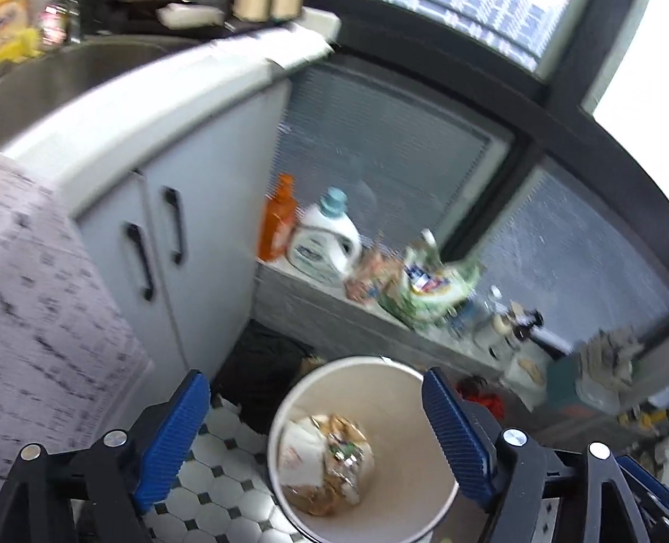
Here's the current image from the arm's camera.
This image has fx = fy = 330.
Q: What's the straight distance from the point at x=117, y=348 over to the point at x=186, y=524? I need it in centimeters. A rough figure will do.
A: Approximately 78 centimeters
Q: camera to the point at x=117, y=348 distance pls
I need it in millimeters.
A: Approximately 279 millimeters
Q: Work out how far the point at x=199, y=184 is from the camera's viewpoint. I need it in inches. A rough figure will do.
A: Approximately 14 inches
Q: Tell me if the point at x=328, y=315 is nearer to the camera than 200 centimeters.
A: Yep
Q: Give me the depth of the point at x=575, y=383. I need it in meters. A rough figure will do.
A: Approximately 0.73 meters
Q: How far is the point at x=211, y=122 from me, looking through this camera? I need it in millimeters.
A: Approximately 324 millimeters
